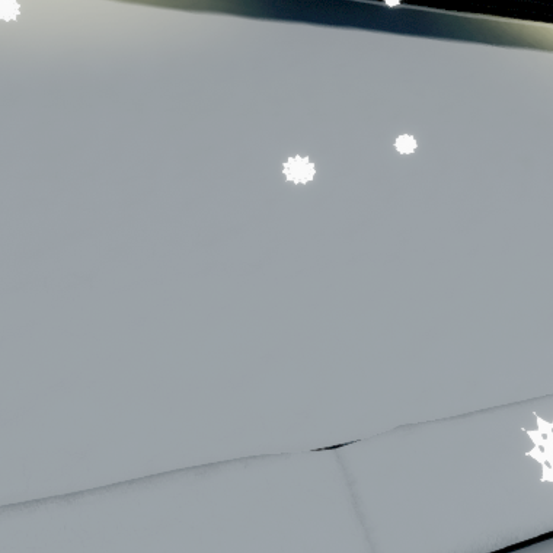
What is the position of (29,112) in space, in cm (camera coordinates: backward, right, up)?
(-233, -126, 84)

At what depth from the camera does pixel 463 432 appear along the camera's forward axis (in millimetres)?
1512

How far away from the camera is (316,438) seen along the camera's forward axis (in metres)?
1.45

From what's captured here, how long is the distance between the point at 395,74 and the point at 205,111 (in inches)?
71.8

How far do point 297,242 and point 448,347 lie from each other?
74 centimetres

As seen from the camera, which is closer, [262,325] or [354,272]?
[262,325]

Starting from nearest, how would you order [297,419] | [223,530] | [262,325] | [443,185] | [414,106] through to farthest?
[223,530] < [297,419] < [262,325] < [443,185] < [414,106]

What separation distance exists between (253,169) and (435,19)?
4.27 meters

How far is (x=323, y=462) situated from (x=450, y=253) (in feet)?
4.02

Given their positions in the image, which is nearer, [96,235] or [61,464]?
[61,464]

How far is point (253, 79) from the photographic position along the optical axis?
10.2ft

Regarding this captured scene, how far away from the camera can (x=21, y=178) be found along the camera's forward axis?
1988 millimetres

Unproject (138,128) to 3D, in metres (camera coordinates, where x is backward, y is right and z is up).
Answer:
(-2.42, -0.73, 0.79)

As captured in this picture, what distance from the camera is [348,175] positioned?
2490 millimetres

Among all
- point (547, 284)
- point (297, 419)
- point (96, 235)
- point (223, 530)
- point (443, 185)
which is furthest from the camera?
point (443, 185)

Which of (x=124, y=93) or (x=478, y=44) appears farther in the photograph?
(x=478, y=44)

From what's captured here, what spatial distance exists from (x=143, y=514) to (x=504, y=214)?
2224 millimetres

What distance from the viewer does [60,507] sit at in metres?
1.19

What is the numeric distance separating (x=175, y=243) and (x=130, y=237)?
0.18m

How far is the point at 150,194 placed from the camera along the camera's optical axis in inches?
81.3

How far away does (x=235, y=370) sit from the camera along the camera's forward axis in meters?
1.55

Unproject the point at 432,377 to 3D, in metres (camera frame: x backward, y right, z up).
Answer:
(-1.66, 0.55, -0.35)

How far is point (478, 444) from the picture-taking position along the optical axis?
4.87ft
